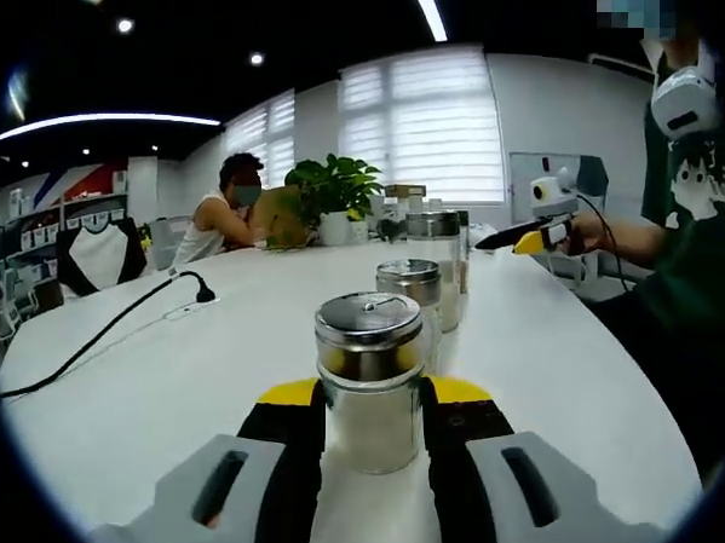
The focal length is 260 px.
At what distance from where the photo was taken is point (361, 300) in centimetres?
11.6

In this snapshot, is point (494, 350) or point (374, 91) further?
point (374, 91)

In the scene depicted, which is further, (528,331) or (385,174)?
(385,174)

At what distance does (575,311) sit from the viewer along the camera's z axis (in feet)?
0.782

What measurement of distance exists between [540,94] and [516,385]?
2.595 metres

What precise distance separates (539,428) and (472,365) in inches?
3.36

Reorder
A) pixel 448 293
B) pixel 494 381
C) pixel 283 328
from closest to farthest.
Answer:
pixel 494 381
pixel 448 293
pixel 283 328

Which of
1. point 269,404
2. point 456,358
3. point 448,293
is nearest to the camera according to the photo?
point 269,404

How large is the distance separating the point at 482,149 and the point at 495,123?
0.994 ft

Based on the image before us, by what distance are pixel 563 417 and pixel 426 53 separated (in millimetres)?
3024

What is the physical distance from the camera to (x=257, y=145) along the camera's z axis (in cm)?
309.6

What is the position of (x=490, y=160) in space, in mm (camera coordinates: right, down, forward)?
(1160, -1020, 1954)

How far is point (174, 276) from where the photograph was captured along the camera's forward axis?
32.7 centimetres

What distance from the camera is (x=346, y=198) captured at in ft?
2.994

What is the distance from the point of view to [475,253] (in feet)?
2.136

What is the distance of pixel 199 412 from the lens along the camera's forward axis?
14.0cm

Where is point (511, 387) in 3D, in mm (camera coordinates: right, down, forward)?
(109, 87, 151)

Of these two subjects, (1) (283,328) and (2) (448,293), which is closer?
(2) (448,293)

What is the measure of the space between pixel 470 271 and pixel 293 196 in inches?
26.86

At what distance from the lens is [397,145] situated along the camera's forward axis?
2.307 meters

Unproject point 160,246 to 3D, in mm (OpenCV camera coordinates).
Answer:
(-1356, -163, 1301)

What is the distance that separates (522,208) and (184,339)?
7.343ft

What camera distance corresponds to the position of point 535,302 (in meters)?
0.288
